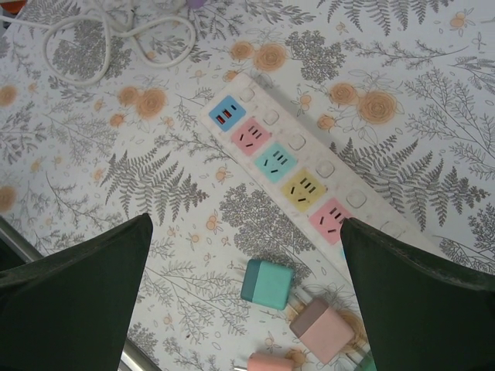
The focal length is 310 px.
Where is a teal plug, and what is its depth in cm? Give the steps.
Position in the image: (267, 282)
Edge pixels: (244, 278), (289, 289)
Size in the image = √((289 - 244)² + (289 - 278)²) = 46 px
Real size ≈ 4.6 cm
Depth = focal length · real size / size in the image = 310 · 4.6 / 46 = 31.0 cm
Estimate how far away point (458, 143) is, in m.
0.306
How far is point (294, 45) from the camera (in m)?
0.382
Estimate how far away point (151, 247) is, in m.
0.369
